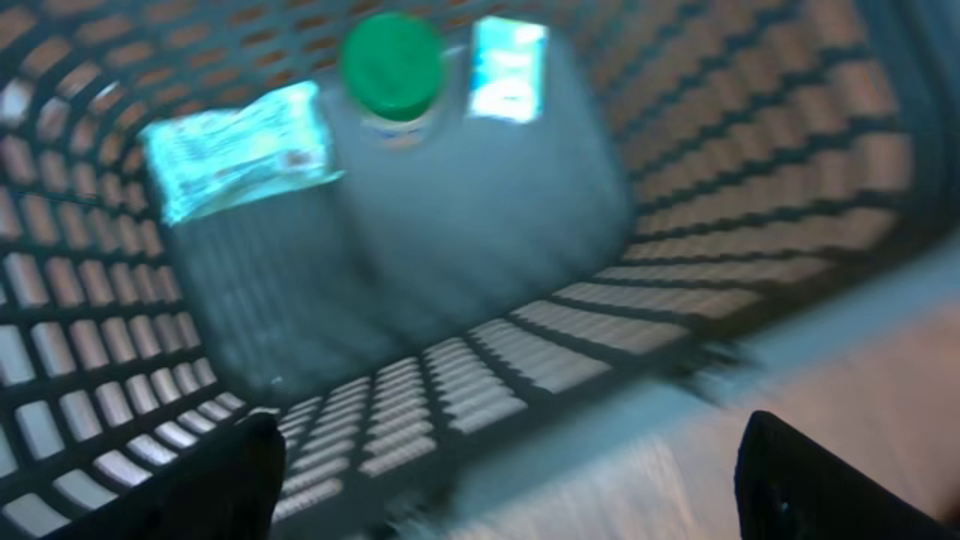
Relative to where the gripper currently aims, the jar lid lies 5.6 cm to the left and 6.5 cm up.
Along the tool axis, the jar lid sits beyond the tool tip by 27.4 cm.
